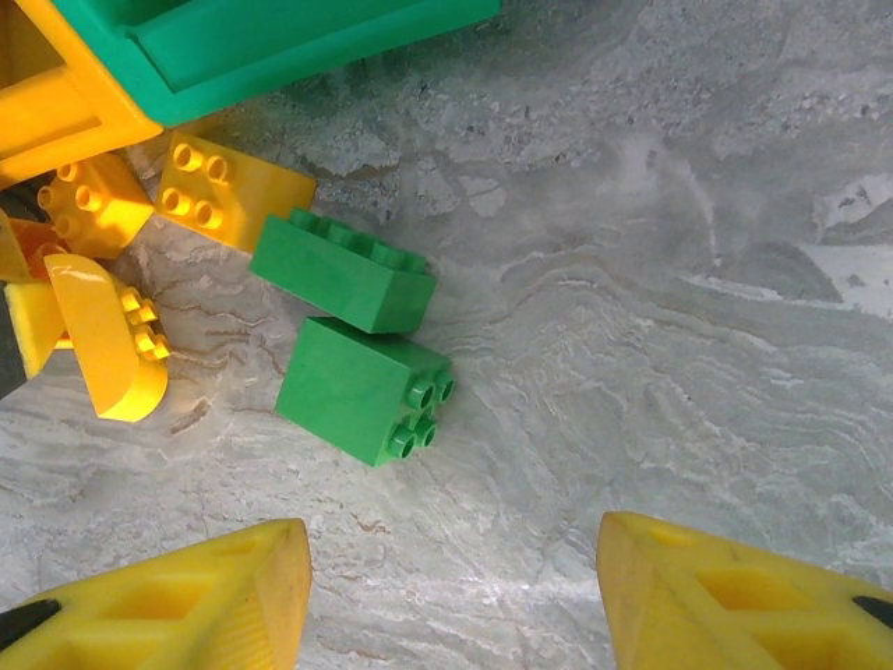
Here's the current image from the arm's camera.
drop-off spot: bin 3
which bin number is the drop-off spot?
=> the drop-off spot is bin 3.
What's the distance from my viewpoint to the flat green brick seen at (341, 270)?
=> 157 mm
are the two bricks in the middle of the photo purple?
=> no, the two bricks in the middle are green.
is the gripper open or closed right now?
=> it's open
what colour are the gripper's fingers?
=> the gripper's fingers are yellow.
